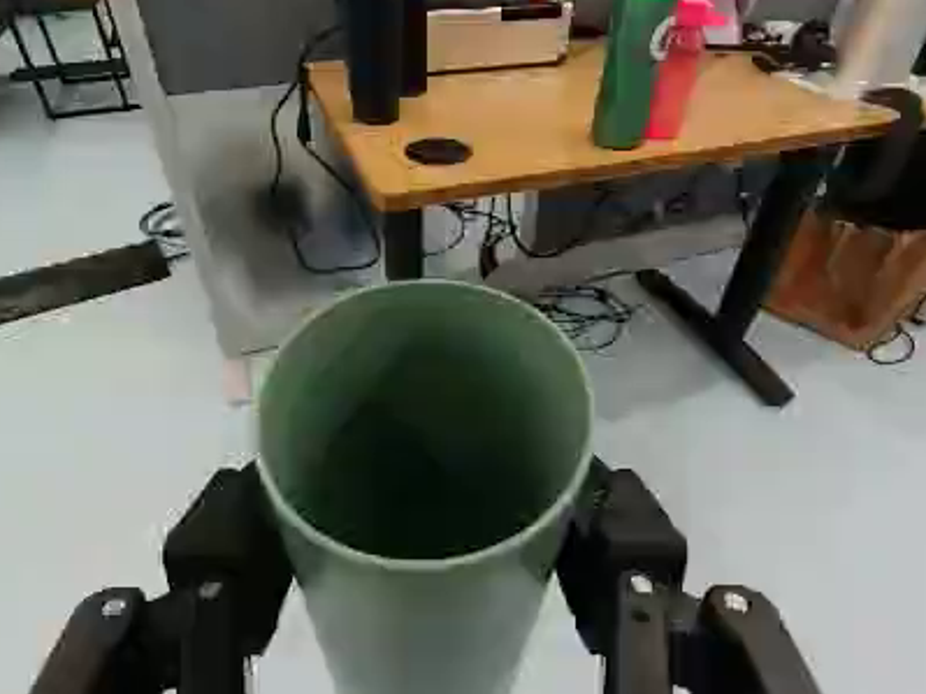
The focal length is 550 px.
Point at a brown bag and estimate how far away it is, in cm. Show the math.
Position in the image: (852, 277)
Edges: (836, 343), (885, 228)
Span in the image = sqrt((885 - 836)^2 + (343 - 228)^2) = 125 px
Real span: about 32.5 cm
Depth = focal length * real span / span in the image = 550 * 32.5 / 125 = 143.0 cm
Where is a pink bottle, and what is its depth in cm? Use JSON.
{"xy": [676, 87], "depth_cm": 74.0}
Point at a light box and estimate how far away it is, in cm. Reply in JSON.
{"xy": [497, 38], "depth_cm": 101.3}
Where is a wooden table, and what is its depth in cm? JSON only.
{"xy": [532, 121], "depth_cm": 84.8}
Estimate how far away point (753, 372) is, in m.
1.377
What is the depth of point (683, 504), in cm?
113.6
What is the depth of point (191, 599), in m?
0.119
